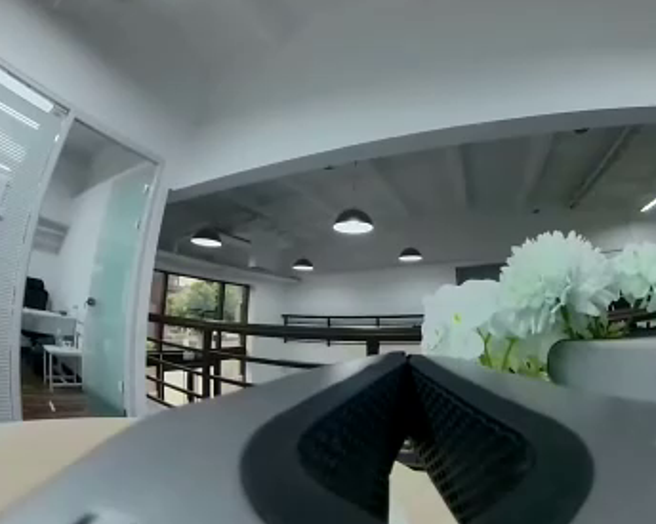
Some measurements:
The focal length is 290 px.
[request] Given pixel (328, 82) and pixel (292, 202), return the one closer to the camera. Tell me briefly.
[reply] Of pixel (328, 82) and pixel (292, 202), the shallower in depth is pixel (328, 82).
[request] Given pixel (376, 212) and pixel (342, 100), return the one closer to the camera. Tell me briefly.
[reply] Of pixel (376, 212) and pixel (342, 100), the shallower in depth is pixel (342, 100).
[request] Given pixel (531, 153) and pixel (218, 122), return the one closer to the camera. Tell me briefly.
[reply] Of pixel (531, 153) and pixel (218, 122), the shallower in depth is pixel (218, 122).
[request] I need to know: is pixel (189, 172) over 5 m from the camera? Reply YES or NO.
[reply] NO.
